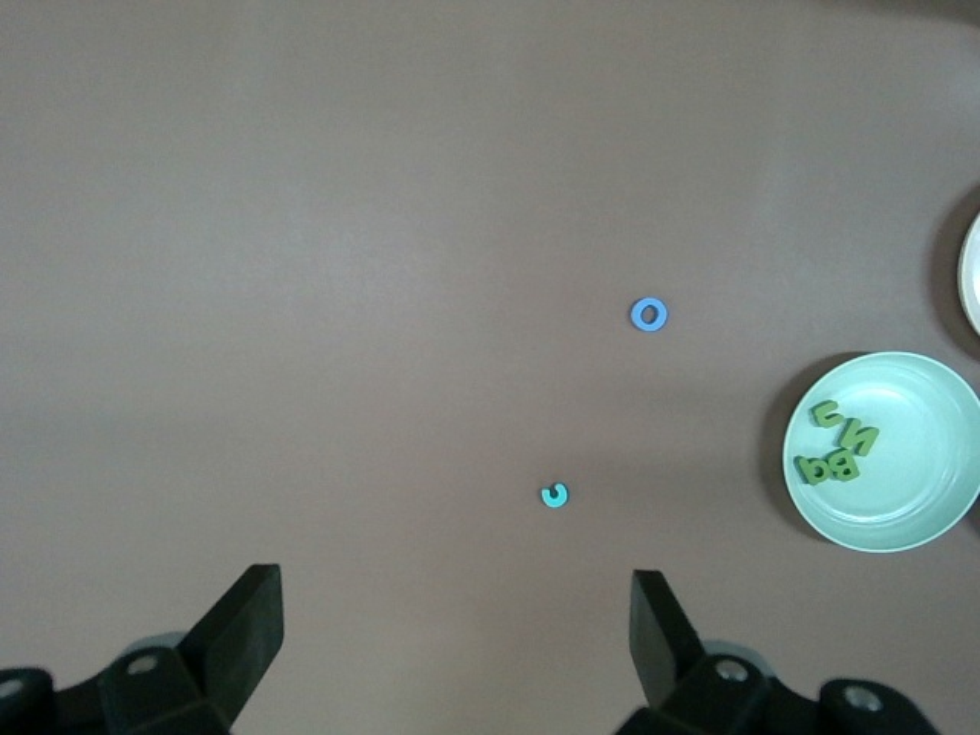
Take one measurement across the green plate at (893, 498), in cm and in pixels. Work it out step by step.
Physical size ≈ 19.7 cm
Edges: (881, 352), (881, 552)
Size in the image = 552 − 352 = 200 px
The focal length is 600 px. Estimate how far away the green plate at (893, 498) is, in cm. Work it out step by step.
Depth = focal length × physical size / size in the image = 600 × 19.7 / 200 = 59.1 cm
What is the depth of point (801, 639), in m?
0.615
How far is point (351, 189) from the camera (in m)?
0.580
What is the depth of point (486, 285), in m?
0.586
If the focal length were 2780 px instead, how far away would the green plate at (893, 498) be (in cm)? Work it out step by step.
Depth = focal length × physical size / size in the image = 2780 × 19.7 / 200 = 273.8 cm
